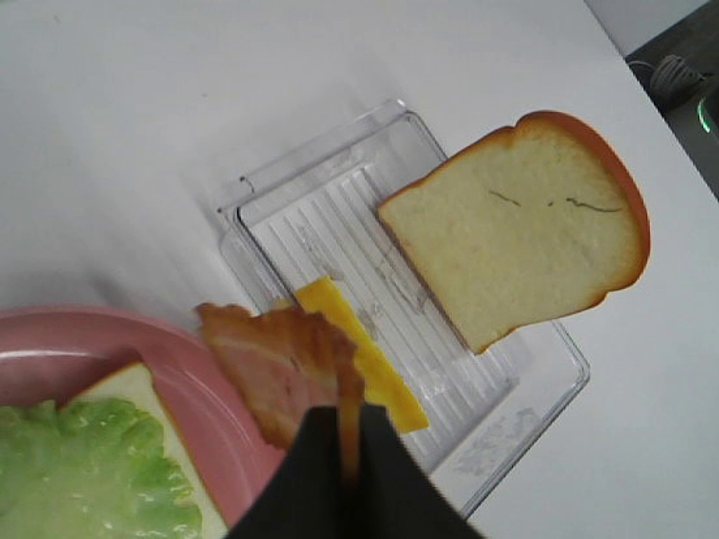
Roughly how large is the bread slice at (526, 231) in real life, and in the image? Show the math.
Physical size ≈ 10.0 cm
Edge pixels: (472, 146), (577, 311)
Apparent size = √((577 − 472)² + (311 − 146)²) = 196 px
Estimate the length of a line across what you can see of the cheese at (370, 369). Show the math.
Physical size ≈ 7.9 cm
Edge pixels: (310, 284), (413, 430)
Apparent size = √((413 − 310)² + (430 − 284)²) = 179 px
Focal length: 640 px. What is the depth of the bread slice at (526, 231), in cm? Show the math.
Depth = focal length × physical size ÷ apparent size = 640 × 10.0 ÷ 196 = 32.7 cm
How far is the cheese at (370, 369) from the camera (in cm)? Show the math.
Depth = focal length × physical size ÷ apparent size = 640 × 7.9 ÷ 179 = 28.2 cm
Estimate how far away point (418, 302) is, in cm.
38.8
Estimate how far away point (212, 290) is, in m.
0.33
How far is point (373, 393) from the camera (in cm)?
28.7
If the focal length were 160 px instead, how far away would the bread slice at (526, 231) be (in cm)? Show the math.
Depth = focal length × physical size ÷ apparent size = 160 × 10.0 ÷ 196 = 8.2 cm
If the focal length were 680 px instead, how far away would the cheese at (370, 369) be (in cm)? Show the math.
Depth = focal length × physical size ÷ apparent size = 680 × 7.9 ÷ 179 = 30.0 cm
